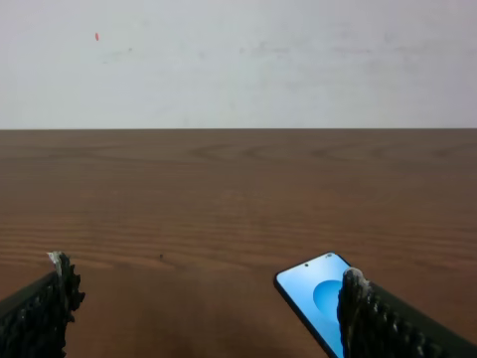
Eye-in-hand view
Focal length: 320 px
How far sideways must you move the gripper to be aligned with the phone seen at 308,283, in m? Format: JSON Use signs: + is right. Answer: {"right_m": 0.090}
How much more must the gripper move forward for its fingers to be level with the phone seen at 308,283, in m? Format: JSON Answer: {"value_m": 0.150}
